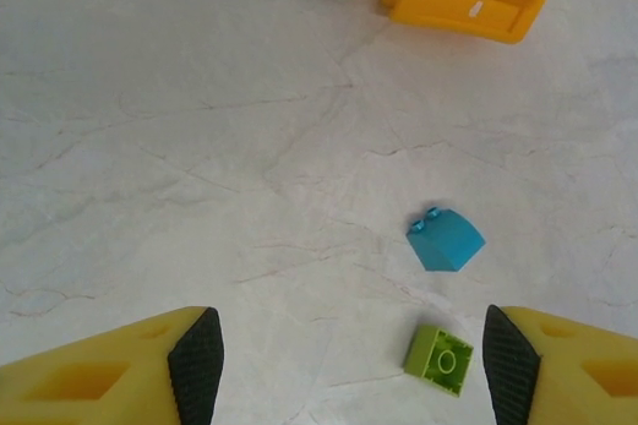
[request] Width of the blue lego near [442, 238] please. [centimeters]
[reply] About 4.0 cm.
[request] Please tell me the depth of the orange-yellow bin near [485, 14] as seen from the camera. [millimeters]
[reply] About 345 mm.
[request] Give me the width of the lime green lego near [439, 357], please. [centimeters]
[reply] About 3.6 cm.
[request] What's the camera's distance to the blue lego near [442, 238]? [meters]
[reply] About 0.305 m.
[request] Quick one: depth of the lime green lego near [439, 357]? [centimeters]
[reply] About 29.0 cm.
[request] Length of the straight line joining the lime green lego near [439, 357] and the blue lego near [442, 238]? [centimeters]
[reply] About 7.1 cm.
